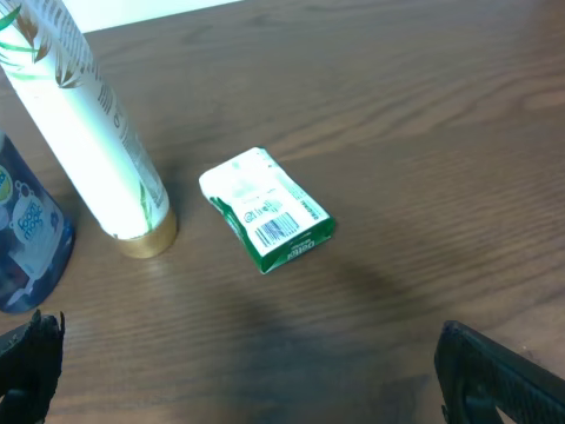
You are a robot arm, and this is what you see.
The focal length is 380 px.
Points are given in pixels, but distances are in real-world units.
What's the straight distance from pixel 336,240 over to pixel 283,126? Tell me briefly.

0.133 m

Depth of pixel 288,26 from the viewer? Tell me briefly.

0.476 m or so.

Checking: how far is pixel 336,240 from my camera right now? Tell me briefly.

Estimated at 0.261 m.

